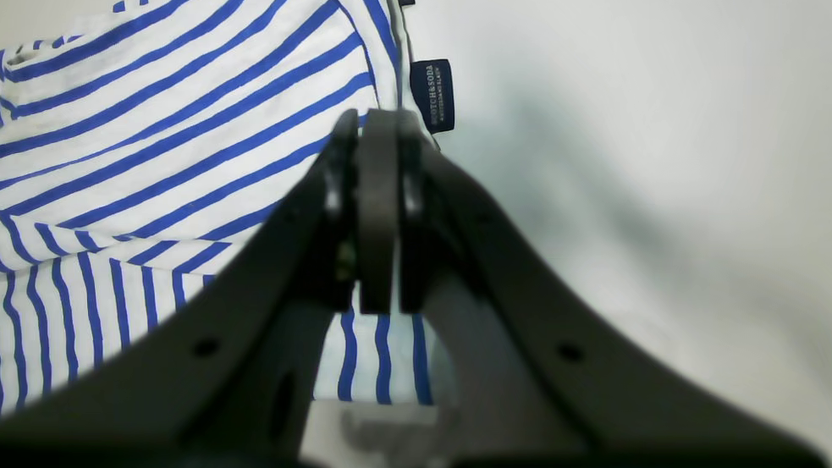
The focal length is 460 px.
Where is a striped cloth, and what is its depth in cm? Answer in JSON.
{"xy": [81, 178], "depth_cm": 24.8}
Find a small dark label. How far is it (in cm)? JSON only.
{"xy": [431, 73], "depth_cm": 20.6}
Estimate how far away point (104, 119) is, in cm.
24.7
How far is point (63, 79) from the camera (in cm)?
25.4
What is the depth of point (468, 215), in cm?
8.5
